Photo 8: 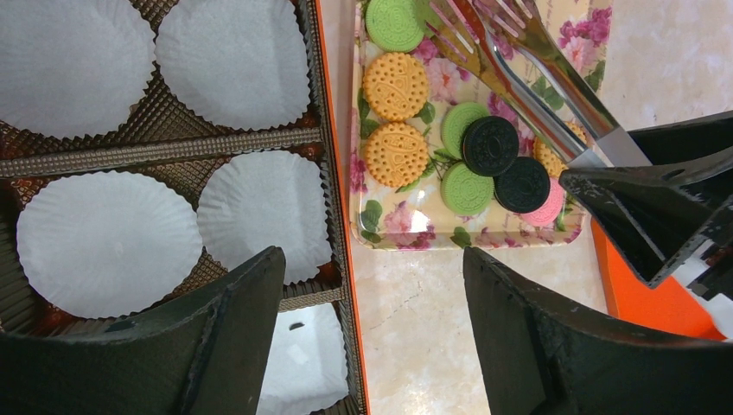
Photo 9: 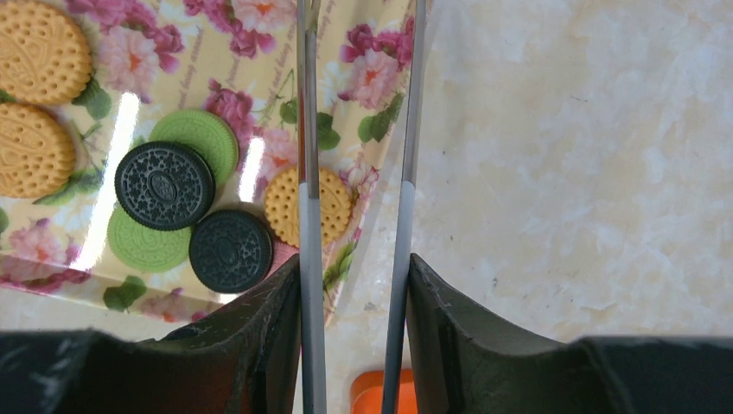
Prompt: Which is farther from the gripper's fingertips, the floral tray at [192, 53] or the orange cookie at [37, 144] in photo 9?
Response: the orange cookie

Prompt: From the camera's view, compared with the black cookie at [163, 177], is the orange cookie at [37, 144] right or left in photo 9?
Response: left

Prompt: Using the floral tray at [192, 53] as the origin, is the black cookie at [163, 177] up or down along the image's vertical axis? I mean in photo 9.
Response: down

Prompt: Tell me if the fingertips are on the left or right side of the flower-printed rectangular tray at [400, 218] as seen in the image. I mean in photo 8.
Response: left

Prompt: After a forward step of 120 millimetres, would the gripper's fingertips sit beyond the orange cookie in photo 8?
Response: no

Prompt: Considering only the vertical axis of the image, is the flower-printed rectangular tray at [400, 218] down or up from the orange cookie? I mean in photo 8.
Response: down

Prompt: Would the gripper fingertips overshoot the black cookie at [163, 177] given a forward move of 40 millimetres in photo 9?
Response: no

